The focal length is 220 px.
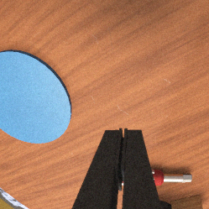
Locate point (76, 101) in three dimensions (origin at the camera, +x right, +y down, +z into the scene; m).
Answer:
(-0.023, -0.003, 0.187)

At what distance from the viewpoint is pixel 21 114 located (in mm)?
200

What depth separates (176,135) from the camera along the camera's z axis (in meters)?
0.194

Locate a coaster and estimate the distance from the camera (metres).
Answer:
(24, 96), 0.188 metres

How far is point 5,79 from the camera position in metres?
0.181

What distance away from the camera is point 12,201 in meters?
0.315

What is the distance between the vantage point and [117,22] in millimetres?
146

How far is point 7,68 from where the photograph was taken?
0.175 meters

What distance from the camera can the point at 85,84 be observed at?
0.177m

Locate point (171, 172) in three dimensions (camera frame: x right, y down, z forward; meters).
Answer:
(0.070, 0.075, 0.224)

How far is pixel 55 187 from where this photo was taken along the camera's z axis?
0.267 metres
